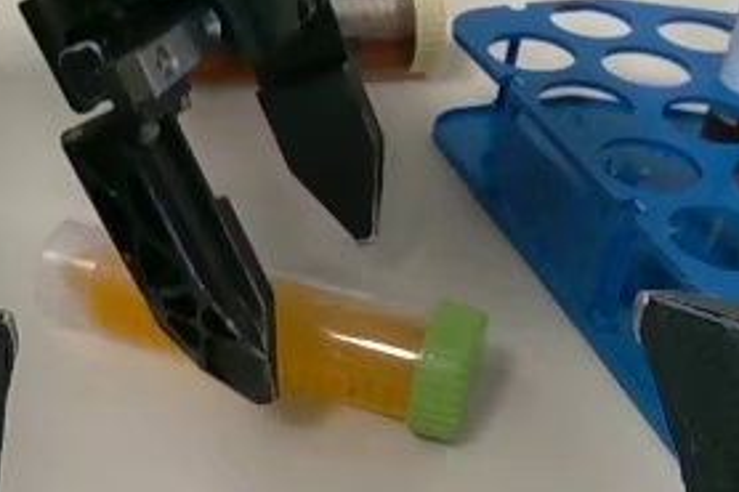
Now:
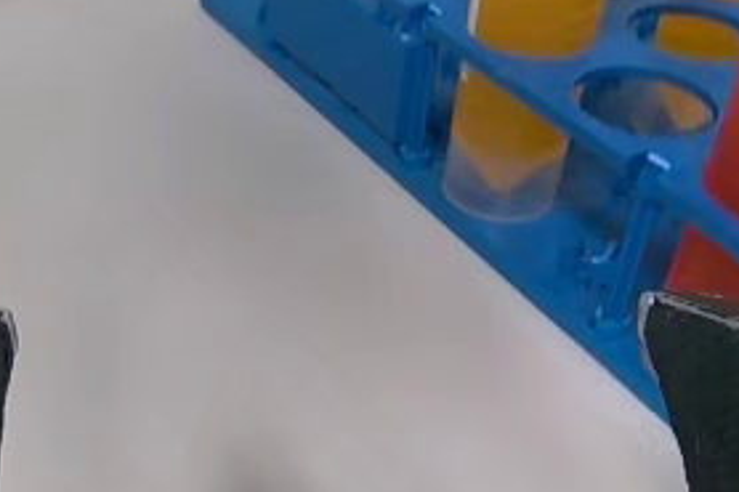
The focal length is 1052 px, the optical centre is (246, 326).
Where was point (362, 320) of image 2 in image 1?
[534, 466]
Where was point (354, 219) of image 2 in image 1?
[541, 369]
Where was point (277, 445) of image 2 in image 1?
out of view
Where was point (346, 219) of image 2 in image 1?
[534, 368]
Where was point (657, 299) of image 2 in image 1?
on the gripper
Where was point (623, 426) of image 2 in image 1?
out of view
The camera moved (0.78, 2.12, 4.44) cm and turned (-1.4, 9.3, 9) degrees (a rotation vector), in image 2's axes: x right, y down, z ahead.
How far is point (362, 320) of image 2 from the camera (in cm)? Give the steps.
In image 1: (534, 466)
Lens distortion: small
Without the rotation = (534, 466) rotated by (1.4, -9.3, -9) degrees = (372, 404)
Disparity in y = 404 - 320 = 84 px
Pixels from centre = 404 - 326 = 78 px
Depth = (focal length * move down - pixels from centre * move ahead) / disparity = (1052 * 2.12 - 78 * 4.44) / 84 = (2230.24 - 346.32) / 84 = 1883.92 / 84 = 22.4 cm
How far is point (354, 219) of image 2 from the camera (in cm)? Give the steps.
In image 1: (541, 369)
Lens distortion: small
Without the rotation = (541, 369) rotated by (1.4, -9.3, -9) degrees = (365, 310)
Disparity in y = 310 - 219 = 91 px
Pixels from centre = 310 - 326 = -16 px
Depth = (focal length * move down - pixels from centre * move ahead) / disparity = (1052 * 2.12 - (-16) * 4.44) / 91 = (2230.24 - (-71.04)) / 91 = 2301.28 / 91 = 25.3 cm
